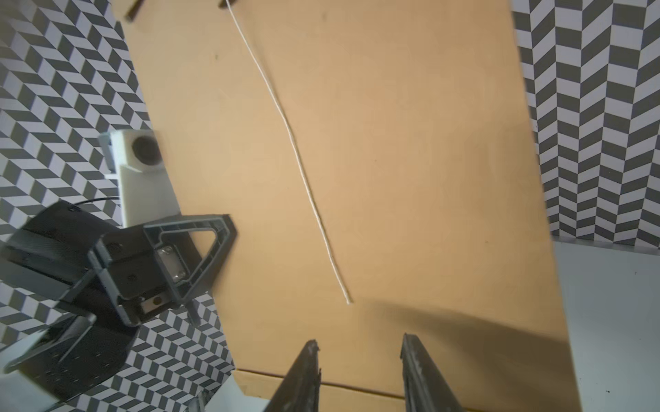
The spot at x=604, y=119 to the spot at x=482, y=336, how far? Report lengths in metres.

The vector from the spot at x=604, y=119 to the spot at x=482, y=336 has a length of 0.403m.

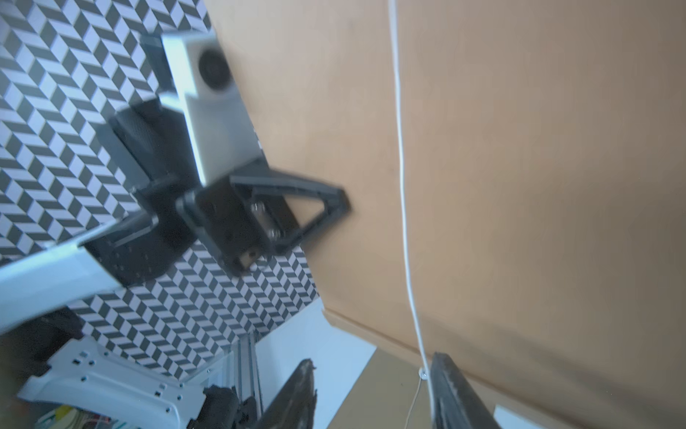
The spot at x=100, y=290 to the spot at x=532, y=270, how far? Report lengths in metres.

The vector from the spot at x=100, y=290 to the spot at x=532, y=270 has a length of 0.351m.

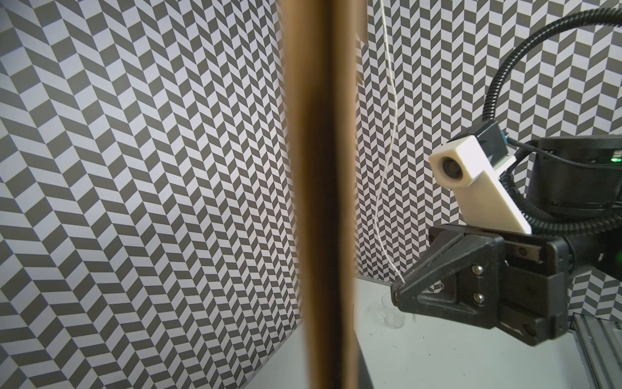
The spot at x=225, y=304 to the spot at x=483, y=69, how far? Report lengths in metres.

The vector from the spot at x=225, y=304 to the spot at x=483, y=69 has a length of 0.832m.

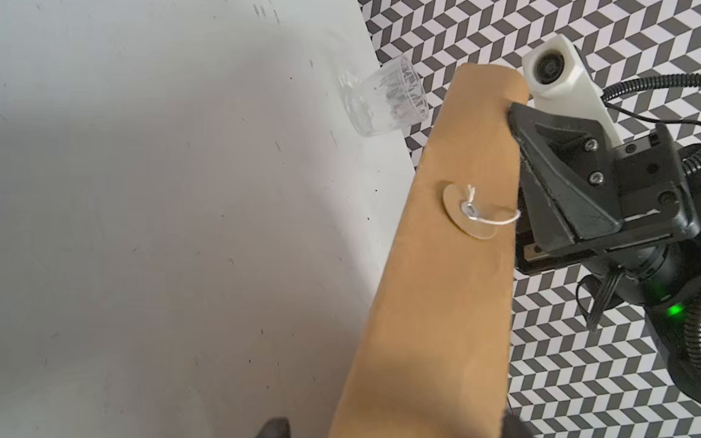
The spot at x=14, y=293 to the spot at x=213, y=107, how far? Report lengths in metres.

The vector from the spot at x=14, y=293 to the spot at x=213, y=107 has a length of 0.162m.

